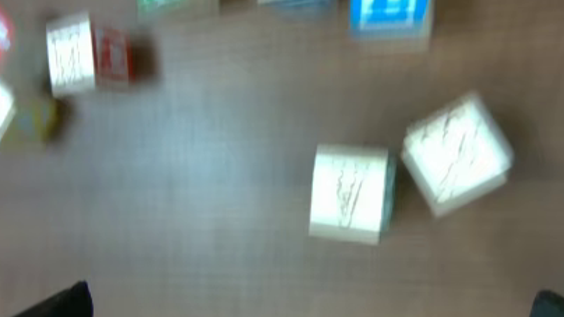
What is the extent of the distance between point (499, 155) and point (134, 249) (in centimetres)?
19.8

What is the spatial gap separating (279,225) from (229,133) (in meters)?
0.05

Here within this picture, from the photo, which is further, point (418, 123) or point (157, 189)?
point (157, 189)

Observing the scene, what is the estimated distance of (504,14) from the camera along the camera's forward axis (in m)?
0.19

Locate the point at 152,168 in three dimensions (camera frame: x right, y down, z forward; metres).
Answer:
(-0.071, 0.005, 0.257)

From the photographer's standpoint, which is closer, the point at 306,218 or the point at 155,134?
the point at 306,218

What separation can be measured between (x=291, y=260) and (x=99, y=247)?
120mm

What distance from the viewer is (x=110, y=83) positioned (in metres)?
0.25

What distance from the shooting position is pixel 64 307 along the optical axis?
88 millimetres

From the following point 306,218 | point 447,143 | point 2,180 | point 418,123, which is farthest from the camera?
point 2,180

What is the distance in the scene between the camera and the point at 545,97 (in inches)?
7.19

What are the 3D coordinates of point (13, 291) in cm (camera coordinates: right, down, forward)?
(-17.0, 8.4, 29.8)

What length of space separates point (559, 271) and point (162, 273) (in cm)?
19.6

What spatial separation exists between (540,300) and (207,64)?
0.647ft

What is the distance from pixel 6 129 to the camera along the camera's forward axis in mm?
266

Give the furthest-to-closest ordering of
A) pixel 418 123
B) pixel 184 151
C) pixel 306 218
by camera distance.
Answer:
1. pixel 184 151
2. pixel 306 218
3. pixel 418 123

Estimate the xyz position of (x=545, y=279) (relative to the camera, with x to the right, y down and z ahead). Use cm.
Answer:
(11.0, 5.1, 18.4)

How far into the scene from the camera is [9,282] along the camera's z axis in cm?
30.0

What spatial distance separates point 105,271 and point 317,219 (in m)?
0.15

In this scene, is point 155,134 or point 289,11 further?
point 155,134

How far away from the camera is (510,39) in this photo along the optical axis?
7.37 inches

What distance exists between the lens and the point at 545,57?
0.598ft

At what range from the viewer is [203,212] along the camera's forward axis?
0.805ft
